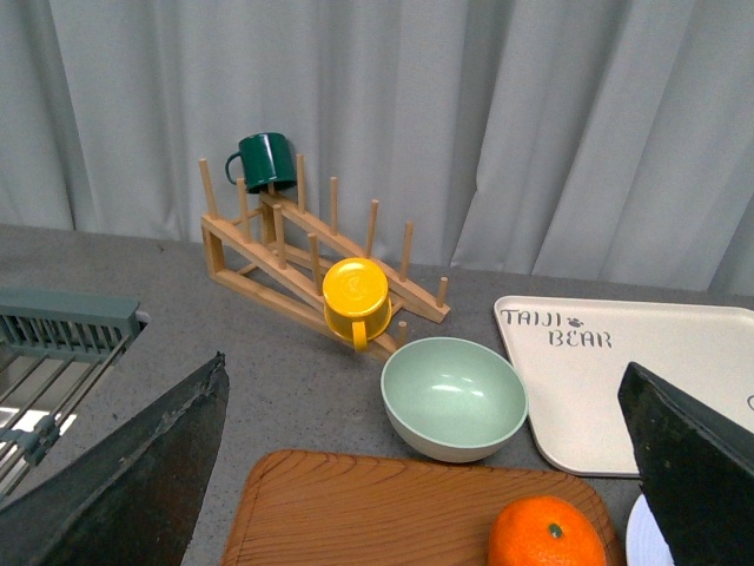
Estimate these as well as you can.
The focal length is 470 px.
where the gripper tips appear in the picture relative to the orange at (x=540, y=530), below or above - above
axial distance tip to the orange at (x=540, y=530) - 0.11 m
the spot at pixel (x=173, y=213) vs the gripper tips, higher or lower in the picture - higher
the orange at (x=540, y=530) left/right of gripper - right
